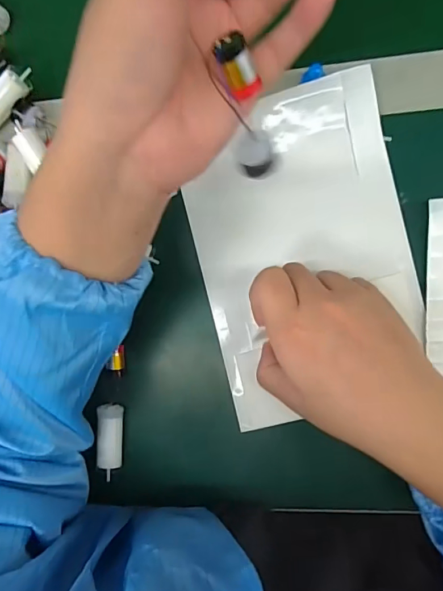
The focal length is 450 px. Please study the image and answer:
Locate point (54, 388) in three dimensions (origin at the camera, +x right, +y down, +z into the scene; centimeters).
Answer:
(-9.7, 5.4, 25.2)

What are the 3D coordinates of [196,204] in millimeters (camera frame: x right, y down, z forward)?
(-19, -67, 346)

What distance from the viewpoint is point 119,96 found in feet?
0.63

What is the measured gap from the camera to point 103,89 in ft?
0.63

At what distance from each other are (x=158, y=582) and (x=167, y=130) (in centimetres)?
22.2

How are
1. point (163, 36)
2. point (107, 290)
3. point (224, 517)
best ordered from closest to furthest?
1. point (163, 36)
2. point (107, 290)
3. point (224, 517)

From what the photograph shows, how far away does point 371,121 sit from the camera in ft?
1.11

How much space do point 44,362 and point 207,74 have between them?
0.17 m

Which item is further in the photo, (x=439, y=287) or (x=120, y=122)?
(x=439, y=287)

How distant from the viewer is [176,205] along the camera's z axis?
35.1 centimetres

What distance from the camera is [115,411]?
34.4 cm

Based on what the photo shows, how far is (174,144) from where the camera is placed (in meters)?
0.21

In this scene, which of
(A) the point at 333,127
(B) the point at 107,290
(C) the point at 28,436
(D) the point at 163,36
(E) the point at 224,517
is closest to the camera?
(D) the point at 163,36

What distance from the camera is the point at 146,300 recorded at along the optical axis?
0.35 meters

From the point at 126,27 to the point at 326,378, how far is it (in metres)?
0.20

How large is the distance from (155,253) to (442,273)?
0.21 m

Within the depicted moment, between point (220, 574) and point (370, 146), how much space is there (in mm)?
302

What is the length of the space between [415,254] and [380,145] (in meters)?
0.08

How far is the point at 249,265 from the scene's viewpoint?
0.34 m

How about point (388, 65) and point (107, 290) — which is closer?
point (107, 290)

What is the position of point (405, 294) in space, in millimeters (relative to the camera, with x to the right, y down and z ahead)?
(134, 0, 332)

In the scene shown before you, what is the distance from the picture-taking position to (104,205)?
21.4cm
